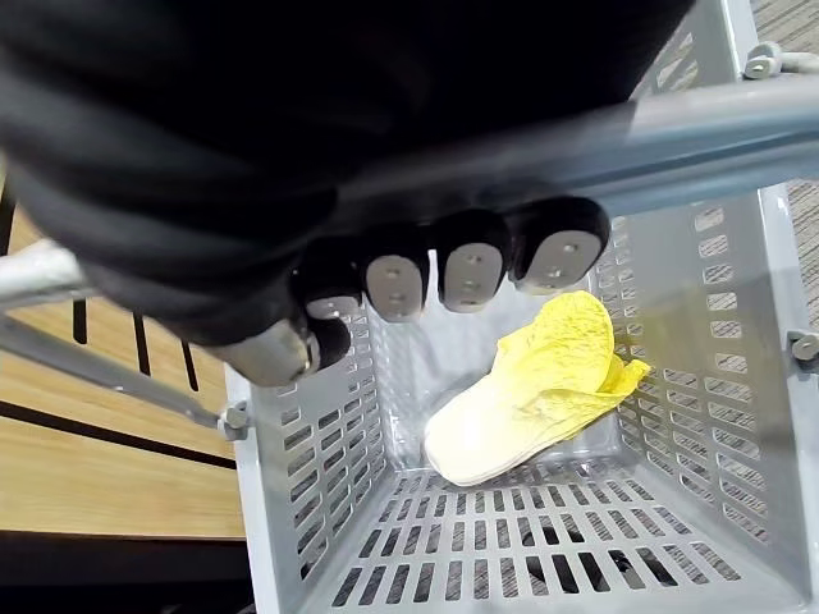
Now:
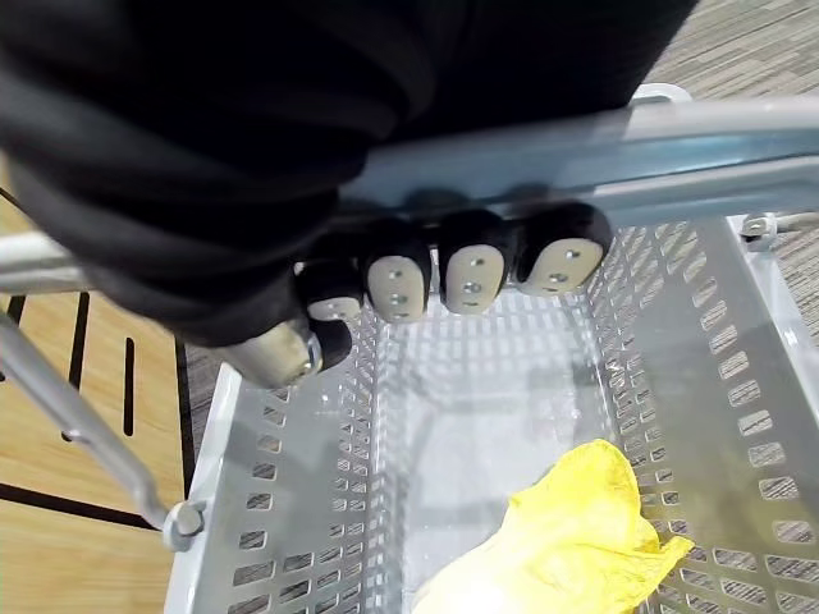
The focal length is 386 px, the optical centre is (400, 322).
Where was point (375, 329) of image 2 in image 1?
hidden
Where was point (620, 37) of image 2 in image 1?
on the gripper
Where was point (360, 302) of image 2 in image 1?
on the gripper
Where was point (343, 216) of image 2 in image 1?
on the gripper
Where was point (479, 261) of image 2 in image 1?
on the gripper
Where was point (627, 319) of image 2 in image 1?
hidden
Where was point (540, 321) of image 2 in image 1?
hidden
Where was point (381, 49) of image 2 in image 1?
on the gripper
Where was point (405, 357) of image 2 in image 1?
hidden
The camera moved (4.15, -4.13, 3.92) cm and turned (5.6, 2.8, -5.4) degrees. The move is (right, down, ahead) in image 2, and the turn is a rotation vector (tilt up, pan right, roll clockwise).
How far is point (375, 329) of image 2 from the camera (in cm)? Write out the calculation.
In image 1: hidden, so can't triangulate
Depth ≈ 39.0 cm
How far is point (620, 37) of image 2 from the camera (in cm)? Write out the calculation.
In image 1: it moves with the camera, so can't triangulate
Depth ≈ 5.6 cm
